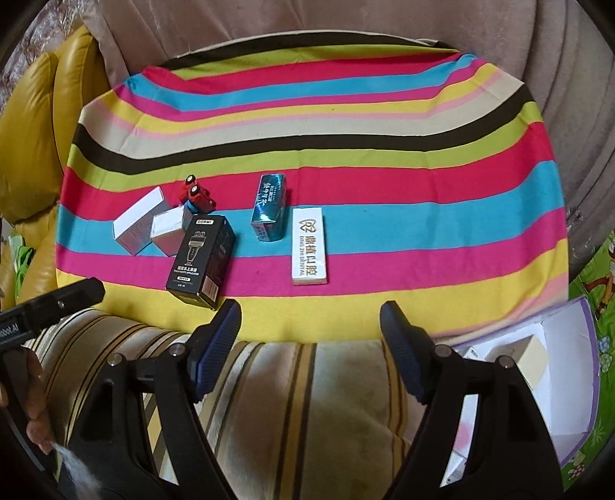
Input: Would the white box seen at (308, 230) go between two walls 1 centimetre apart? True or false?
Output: False.
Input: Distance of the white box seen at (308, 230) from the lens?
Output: 22.8 centimetres.
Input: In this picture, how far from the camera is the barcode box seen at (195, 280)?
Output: 17.9 centimetres.
